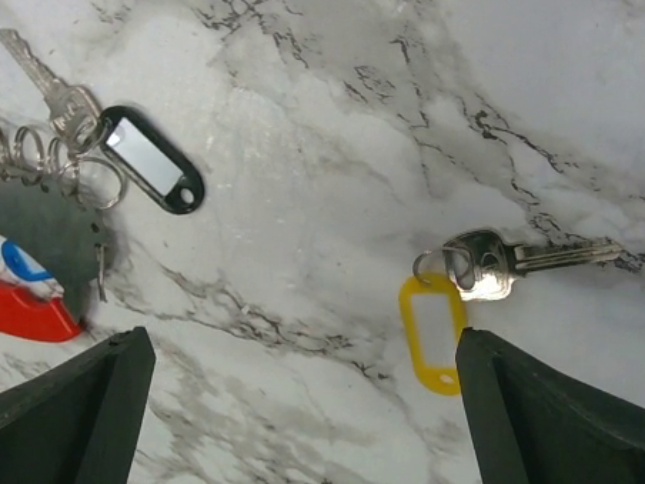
**Question:** If a sheet were pulled sideways across the picture so it covered the yellow tag at (x=431, y=331) before the blue tag at (x=23, y=261), which side would it come from, left or right?
**Answer:** right

**Question:** From the viewpoint of someone looking back toward the camera, is the blue tag at (x=23, y=261) right of the black tag at (x=149, y=160)?
**Answer:** yes

**Question:** In a horizontally flipped copy of this image, which side of the black tag at (x=149, y=160) would the yellow tag at (x=431, y=331) be on, right or left?
**Answer:** left

